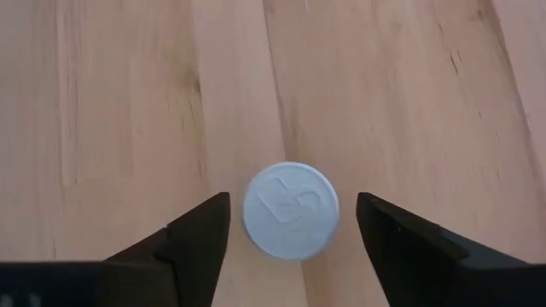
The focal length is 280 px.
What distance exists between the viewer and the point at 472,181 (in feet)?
0.505

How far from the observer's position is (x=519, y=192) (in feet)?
0.497

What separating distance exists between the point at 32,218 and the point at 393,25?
0.250 m

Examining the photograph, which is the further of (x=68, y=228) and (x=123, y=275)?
(x=68, y=228)

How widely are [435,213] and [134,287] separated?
0.516ft

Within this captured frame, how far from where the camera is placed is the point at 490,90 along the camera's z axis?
0.160m

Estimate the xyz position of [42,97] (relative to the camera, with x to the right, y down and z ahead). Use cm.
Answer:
(-14.9, -3.8, 17.7)

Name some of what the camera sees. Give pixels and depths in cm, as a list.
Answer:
- white cap [290, 211]: 9.2 cm

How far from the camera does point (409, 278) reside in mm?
74

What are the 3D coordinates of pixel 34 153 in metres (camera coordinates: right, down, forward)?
(-0.149, -0.002, 0.173)

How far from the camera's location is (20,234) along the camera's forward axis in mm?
166

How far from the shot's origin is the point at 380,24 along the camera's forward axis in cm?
16.9

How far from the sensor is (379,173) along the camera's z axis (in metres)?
0.158

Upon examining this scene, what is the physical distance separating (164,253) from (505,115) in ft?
0.625

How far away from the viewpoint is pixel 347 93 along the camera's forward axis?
16.5cm

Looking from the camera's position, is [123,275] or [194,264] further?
[194,264]

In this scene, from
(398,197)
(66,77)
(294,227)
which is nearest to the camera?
(294,227)

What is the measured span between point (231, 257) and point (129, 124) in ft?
0.336
